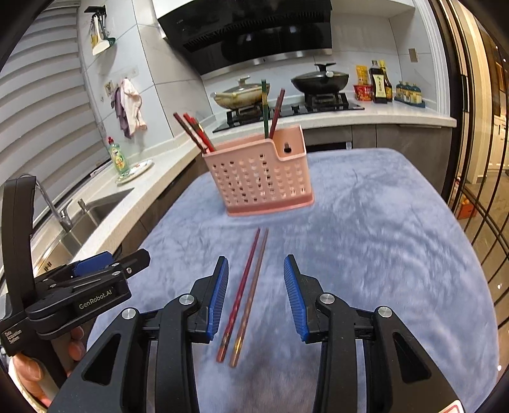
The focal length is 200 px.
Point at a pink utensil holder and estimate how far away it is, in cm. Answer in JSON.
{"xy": [260, 175], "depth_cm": 34.8}
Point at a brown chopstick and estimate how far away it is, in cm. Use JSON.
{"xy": [237, 347], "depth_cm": 19.5}
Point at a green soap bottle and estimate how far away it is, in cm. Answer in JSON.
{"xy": [121, 165], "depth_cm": 86.2}
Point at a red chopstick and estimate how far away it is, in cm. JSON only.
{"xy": [226, 336], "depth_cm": 21.0}
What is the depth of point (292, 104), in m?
1.132
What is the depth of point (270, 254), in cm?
30.5
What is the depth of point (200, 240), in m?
0.382
